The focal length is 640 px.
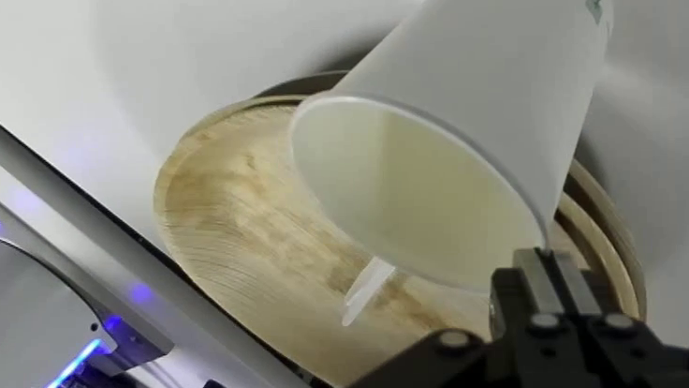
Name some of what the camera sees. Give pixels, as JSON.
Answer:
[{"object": "cup", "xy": [484, 67]}]

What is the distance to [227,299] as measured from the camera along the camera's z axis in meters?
0.409

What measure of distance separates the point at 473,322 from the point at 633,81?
17.4 cm

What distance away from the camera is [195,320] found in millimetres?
589

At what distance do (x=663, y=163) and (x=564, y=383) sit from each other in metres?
0.180

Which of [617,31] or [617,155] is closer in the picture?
[617,31]

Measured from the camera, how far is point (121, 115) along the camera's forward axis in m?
0.428

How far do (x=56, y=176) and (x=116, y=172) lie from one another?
97mm

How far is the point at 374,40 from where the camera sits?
27.7 cm

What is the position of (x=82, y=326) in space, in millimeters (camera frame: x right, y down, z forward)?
(-251, 129, 653)

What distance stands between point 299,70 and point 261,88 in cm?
3.2

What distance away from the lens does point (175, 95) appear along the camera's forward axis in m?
0.380

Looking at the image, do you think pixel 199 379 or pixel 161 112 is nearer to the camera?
pixel 161 112

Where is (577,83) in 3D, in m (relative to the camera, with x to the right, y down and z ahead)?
(0.066, -0.031, 0.176)

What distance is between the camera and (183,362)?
0.677 m

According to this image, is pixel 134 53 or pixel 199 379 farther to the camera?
pixel 199 379

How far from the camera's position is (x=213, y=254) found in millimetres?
382

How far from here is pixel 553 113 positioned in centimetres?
16.2
